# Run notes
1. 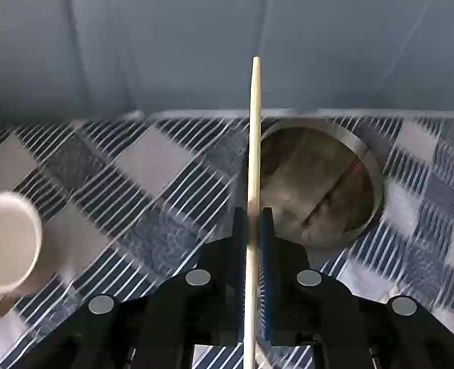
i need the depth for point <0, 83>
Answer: about 31.1 centimeters
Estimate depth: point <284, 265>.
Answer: about 8.8 centimeters
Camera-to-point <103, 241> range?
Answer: about 32.2 centimeters
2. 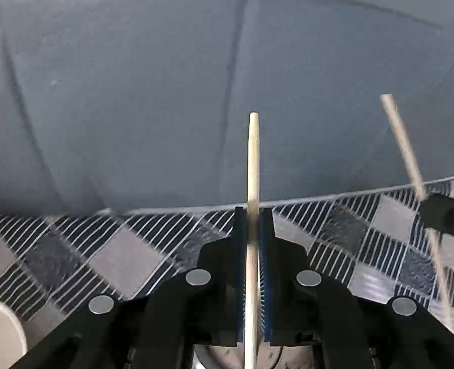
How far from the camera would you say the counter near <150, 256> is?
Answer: about 38.7 centimeters
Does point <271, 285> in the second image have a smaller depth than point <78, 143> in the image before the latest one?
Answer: yes
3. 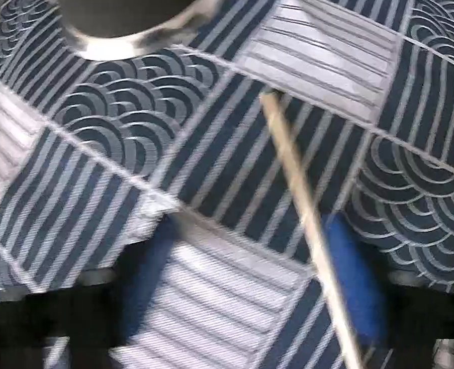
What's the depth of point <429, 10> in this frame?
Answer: about 15.4 centimeters
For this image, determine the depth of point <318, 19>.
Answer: about 15.5 centimeters
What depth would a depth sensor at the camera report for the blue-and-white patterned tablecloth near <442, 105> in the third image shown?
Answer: about 13.5 centimeters
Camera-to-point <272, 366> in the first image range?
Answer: about 27.7 centimeters
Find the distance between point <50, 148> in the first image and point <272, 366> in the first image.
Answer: about 37.3 centimeters
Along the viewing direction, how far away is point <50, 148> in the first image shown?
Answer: about 36.5 centimeters
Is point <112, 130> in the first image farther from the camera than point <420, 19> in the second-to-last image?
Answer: yes
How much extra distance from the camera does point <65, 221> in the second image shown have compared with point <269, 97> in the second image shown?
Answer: about 11.2 centimeters
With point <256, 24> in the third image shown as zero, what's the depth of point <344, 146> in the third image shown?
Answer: about -2.2 centimeters
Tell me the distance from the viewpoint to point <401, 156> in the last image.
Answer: about 13.0 centimeters
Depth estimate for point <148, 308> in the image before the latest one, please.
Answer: about 6.7 centimeters
